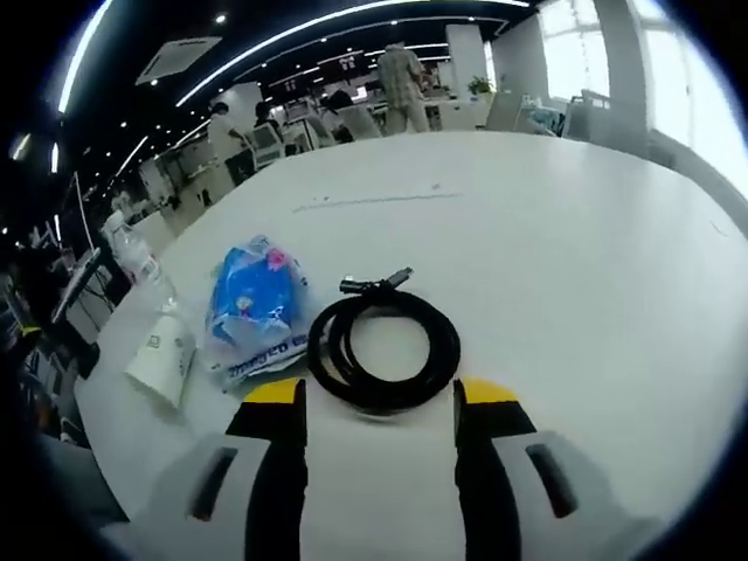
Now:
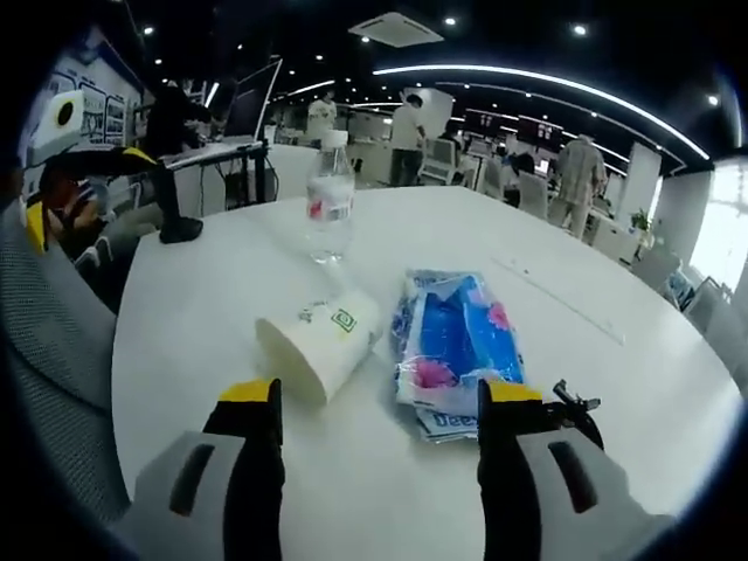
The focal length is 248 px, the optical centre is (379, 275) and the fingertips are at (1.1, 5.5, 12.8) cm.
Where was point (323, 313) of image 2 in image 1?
[143, 345]
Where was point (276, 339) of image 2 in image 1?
[134, 379]
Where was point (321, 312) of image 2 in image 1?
[142, 344]
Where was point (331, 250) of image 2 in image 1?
[167, 295]
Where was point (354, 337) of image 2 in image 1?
[165, 349]
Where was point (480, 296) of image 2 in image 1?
[253, 255]
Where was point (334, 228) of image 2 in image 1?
[155, 280]
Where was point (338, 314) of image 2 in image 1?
[150, 340]
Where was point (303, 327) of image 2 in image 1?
[135, 361]
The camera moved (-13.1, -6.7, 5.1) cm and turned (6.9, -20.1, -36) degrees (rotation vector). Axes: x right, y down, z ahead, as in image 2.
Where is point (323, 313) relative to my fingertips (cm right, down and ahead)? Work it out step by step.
In image 1: (143, 345)
Lens distortion: too large to triangulate
Depth ~ 16.7 cm
Right of the camera = (x - centre x) * depth / focal length = (323 - 379) * 16.7 / 248 = -3.8 cm
Down from the camera = (y - centre y) * depth / focal length = (313 - 275) * 16.7 / 248 = 2.6 cm
From the fingertips = (right, down, depth) - fingertips = (-3.8, 2.6, 16.7) - (1.1, 5.5, 12.8) = (-4.9, -2.9, 3.9) cm
Between the fingers? no
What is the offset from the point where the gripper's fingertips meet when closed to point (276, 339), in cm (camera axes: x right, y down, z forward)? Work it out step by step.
In image 1: (134, 379)
Lens distortion: too large to triangulate
Depth ~ 15.5 cm
Right of the camera ~ -7.0 cm
Down from the camera ~ 4.4 cm
From the fingertips = (right, down, depth) - fingertips = (-7.0, 4.4, 15.5) - (1.1, 5.5, 12.8) = (-8.1, -1.1, 2.7) cm
Between the fingers? no
